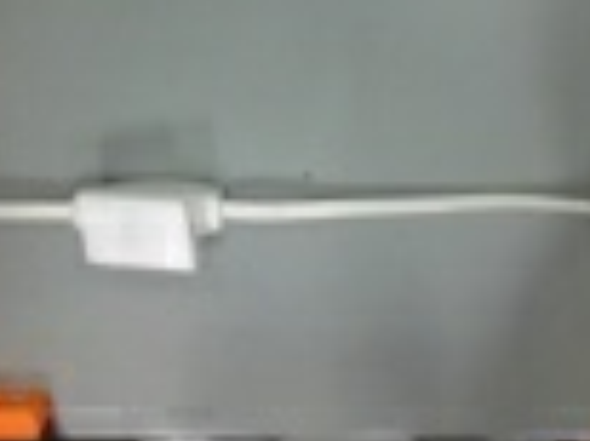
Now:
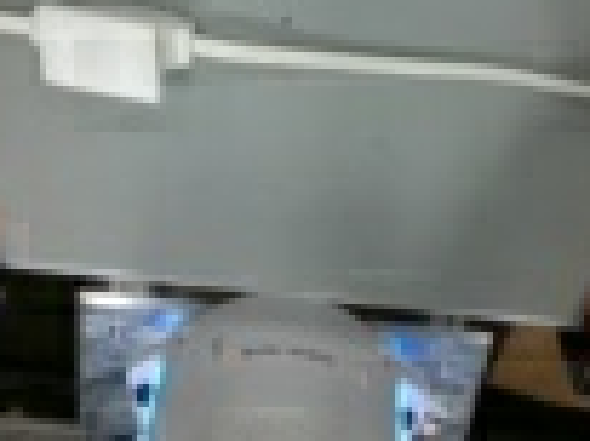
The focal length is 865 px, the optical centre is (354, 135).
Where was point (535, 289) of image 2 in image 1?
[583, 405]
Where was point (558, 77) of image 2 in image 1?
[571, 197]
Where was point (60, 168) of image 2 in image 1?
[109, 338]
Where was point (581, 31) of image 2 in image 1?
[585, 153]
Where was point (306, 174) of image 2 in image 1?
[342, 316]
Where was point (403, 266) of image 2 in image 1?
[449, 396]
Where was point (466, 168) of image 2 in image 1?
[496, 293]
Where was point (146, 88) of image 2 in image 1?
[181, 256]
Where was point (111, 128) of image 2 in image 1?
[154, 294]
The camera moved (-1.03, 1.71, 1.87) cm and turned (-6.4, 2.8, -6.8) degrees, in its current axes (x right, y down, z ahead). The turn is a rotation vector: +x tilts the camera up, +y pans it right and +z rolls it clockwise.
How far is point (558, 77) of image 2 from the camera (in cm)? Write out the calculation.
Match in image 1: (571, 197)
Lens distortion: small
Without the rotation = (571, 197) rotated by (6.4, -2.8, 6.8) degrees = (523, 123)
Shift in y = 123 − 77 = 46 px
Pixels from centre = 123 − 135 = -12 px
Depth = (focal length × move down − pixels from centre × move ahead) ÷ shift = (865 × 1.71 − (-12) × 1.87) ÷ 46 = (1479.15 − (-22.44)) ÷ 46 = 1501.59 ÷ 46 = 32.6 cm
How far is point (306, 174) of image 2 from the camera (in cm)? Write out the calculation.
Match in image 1: (342, 316)
Lens distortion: small
Without the rotation = (342, 316) rotated by (6.4, -2.8, 6.8) degrees = (285, 212)
Shift in y = 212 − 174 = 38 px
Pixels from centre = 212 − 135 = 77 px
Depth = (focal length × move down − pixels from centre × move ahead) ÷ shift = (865 × 1.71 − 77 × 1.87) ÷ 38 = (1479.15 − 143.99) ÷ 38 = 1335.16 ÷ 38 = 35.1 cm
